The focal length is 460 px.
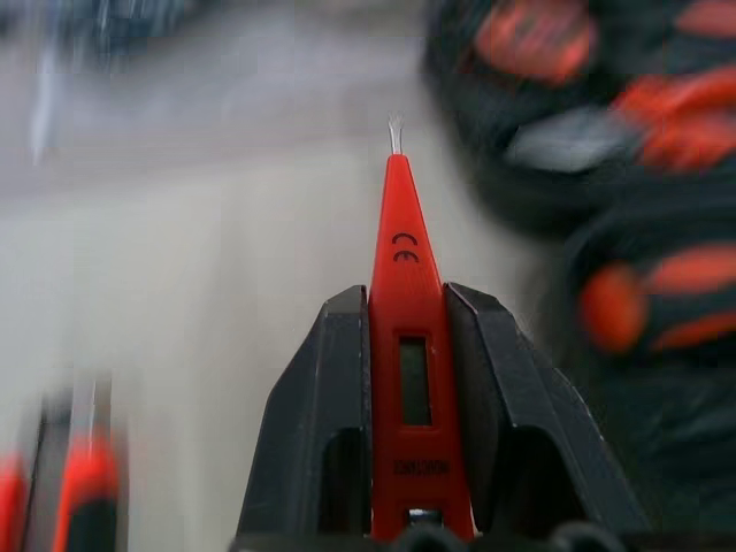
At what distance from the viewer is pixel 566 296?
128 mm

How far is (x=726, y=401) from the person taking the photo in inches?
4.35

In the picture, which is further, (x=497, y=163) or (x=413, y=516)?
(x=497, y=163)

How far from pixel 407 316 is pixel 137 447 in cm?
9.0

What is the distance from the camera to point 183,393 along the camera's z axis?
0.134 meters

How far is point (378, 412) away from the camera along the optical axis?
0.076m

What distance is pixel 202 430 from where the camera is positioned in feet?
0.421

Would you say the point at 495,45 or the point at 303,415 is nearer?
the point at 303,415

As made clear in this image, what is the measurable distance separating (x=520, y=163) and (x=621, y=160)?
0.116 feet

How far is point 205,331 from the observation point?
14.7 centimetres

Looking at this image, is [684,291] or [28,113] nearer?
[684,291]

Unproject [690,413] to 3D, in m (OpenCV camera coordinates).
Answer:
(0.080, 0.034, 0.109)

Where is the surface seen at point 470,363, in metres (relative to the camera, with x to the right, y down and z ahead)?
(0.017, 0.014, 0.073)

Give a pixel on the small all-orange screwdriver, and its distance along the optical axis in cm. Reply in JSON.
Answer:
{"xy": [406, 334], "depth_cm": 8.5}

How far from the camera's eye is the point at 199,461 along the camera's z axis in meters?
0.123

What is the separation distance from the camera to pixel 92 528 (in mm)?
104

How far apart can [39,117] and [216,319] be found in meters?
0.156

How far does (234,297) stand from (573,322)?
0.354ft
